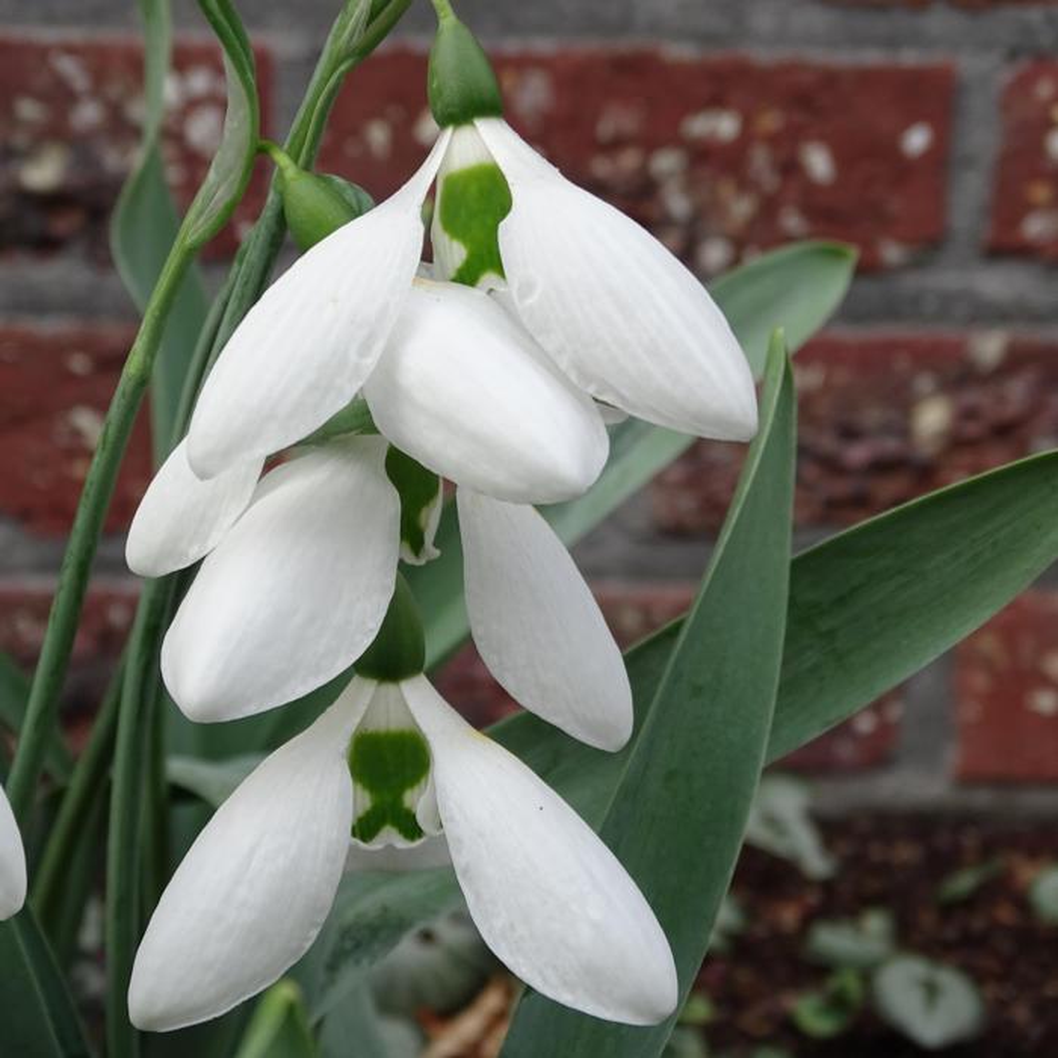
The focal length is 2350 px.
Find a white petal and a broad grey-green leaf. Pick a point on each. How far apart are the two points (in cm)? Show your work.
White petal: at (543, 878), depth: about 19.3 cm
Broad grey-green leaf: at (702, 738), depth: about 23.5 cm
Difference in the image plane: about 1.8 cm
Depth difference = 23.5 - 19.3 = 4.2 cm
Straight-line distance = sqrt(difference in the image plane^2 + depth difference^2) = sqrt(1.8^2 + 4.2^2) = 4.6 cm
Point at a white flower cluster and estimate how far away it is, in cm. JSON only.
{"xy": [340, 541], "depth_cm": 19.0}
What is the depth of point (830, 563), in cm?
25.1
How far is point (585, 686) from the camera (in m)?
0.202
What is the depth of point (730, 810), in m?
0.234
